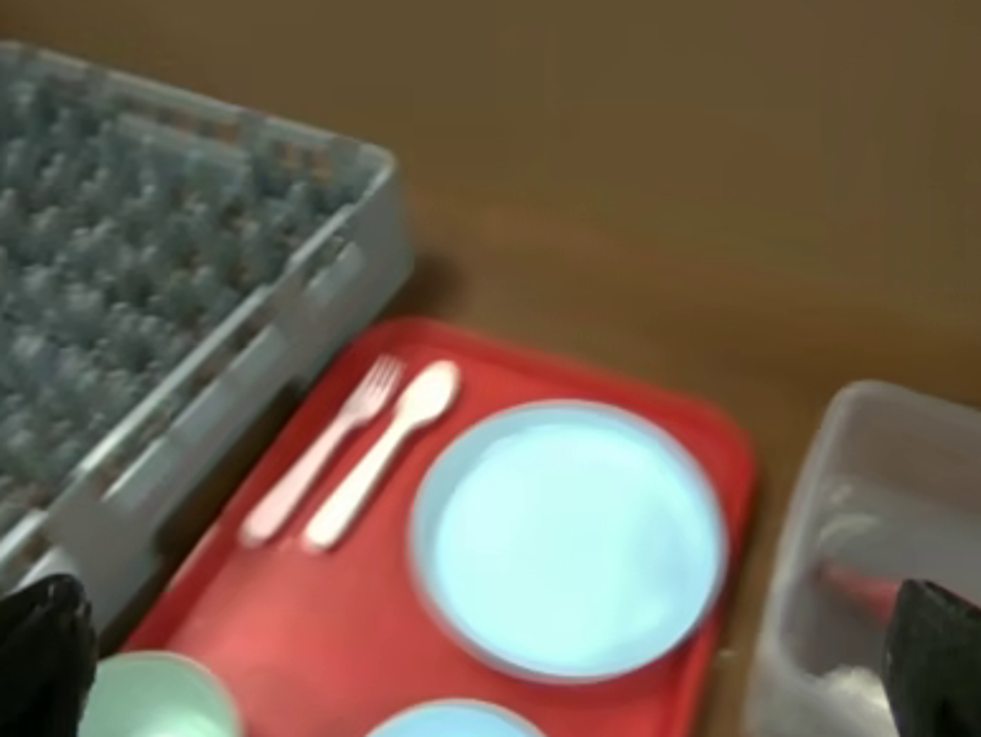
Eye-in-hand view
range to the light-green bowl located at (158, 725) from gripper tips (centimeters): 42.5
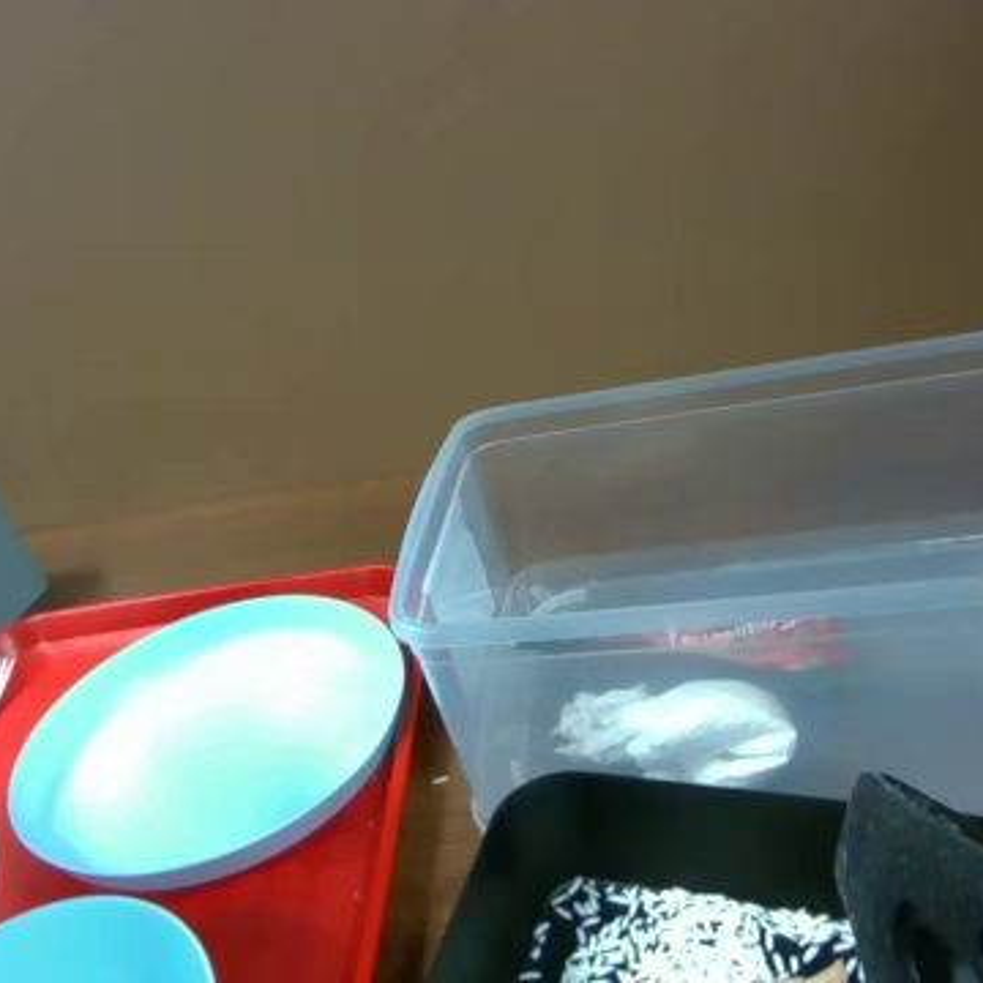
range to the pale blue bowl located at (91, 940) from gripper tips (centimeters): 23.7
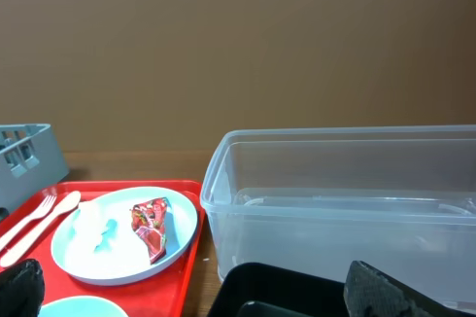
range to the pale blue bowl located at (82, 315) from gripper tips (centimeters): 22.3
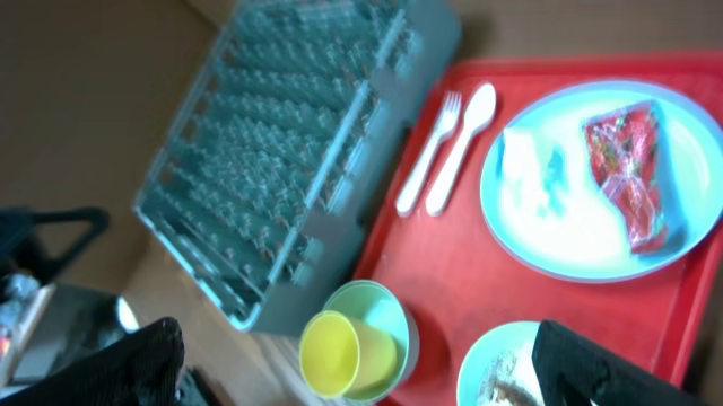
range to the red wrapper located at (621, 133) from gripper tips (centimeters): 34.1
